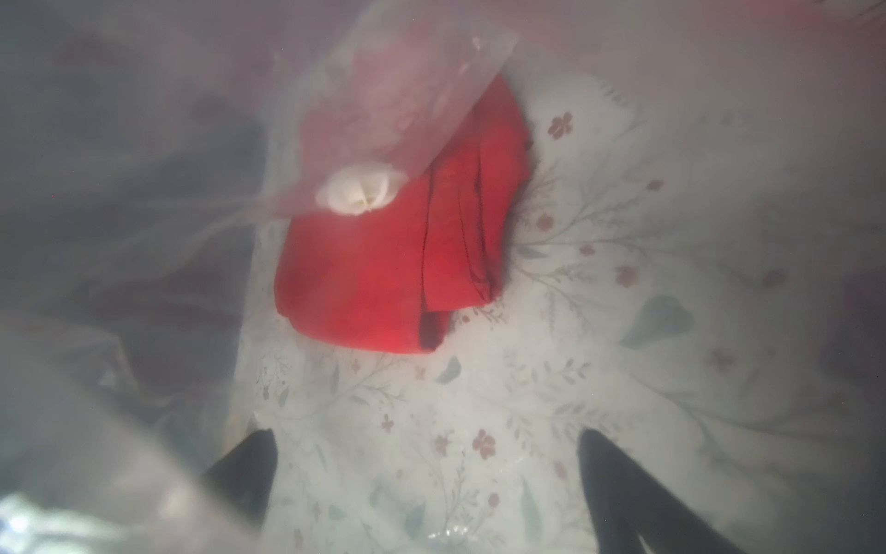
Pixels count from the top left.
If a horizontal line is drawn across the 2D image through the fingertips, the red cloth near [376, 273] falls above it.
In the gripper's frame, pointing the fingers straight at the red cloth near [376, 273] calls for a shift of 4.6 cm to the left and 2.3 cm down.
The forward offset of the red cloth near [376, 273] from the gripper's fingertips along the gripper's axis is 15.9 cm.
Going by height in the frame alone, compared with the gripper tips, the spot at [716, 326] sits higher.
